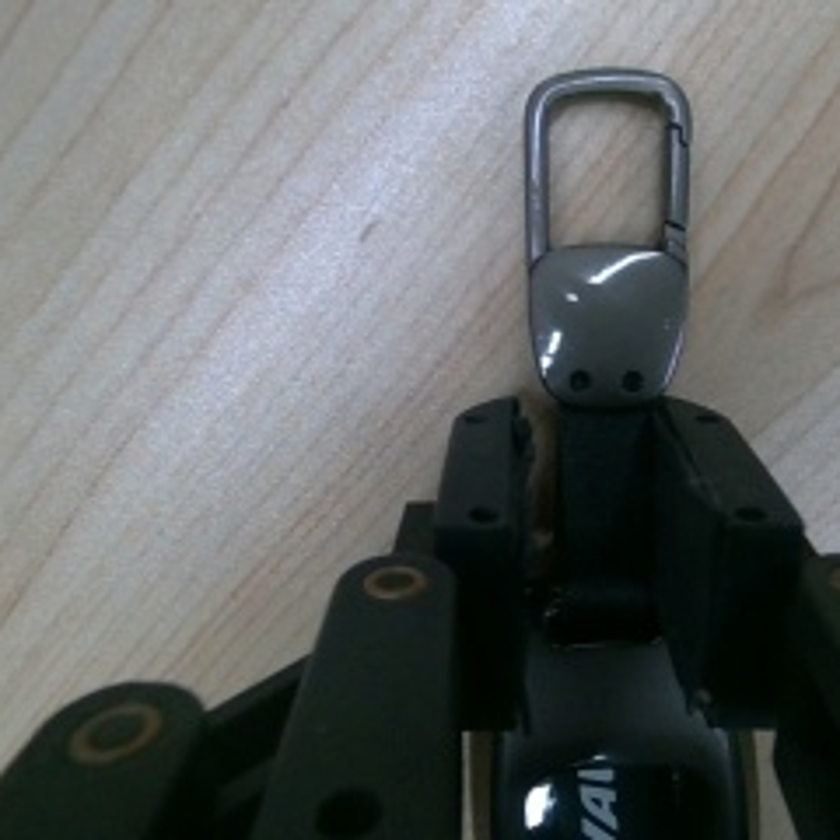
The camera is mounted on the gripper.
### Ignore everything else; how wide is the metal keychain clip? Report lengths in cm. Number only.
2

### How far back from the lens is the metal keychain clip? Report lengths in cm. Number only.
9

